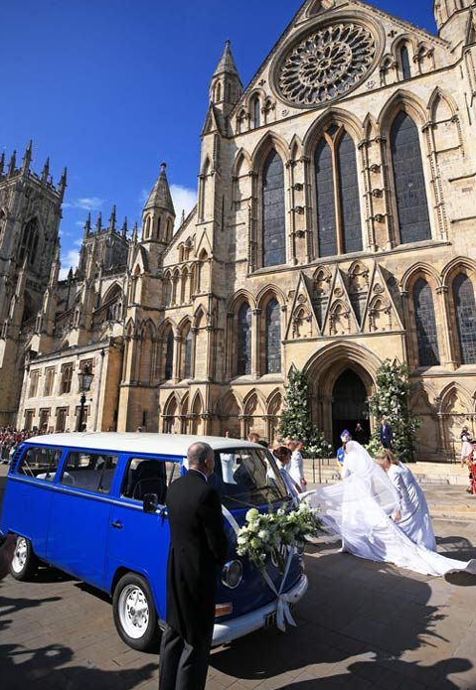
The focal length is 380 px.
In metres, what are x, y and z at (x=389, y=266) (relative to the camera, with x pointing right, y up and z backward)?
(6.95, 3.62, -17.34)

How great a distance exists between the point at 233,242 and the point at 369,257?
25.2 ft

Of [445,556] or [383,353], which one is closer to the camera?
[445,556]

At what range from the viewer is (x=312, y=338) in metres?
17.5

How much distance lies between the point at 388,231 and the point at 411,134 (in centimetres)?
551

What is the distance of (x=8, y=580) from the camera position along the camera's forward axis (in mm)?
5648

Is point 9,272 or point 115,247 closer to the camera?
point 9,272

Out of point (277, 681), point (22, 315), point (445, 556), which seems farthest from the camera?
point (22, 315)

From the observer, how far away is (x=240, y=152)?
22.5 m

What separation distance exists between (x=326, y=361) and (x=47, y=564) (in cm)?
1378

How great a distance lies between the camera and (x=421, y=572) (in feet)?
19.1

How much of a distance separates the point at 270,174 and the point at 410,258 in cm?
993

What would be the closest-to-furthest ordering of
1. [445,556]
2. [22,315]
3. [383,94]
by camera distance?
[445,556], [383,94], [22,315]

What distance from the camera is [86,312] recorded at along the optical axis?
33385 mm

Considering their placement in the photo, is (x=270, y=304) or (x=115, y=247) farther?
(x=115, y=247)

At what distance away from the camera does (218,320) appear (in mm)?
20322

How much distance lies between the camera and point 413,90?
1846 centimetres

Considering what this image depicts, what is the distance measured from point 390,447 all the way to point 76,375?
2152 cm

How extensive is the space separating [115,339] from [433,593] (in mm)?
21519

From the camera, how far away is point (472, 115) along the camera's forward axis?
16.4 m

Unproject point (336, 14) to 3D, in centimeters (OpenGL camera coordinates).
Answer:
(577, 1942, -2198)

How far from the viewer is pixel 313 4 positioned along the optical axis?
23.0 metres

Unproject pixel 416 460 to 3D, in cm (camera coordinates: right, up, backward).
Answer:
(710, -457, -1502)
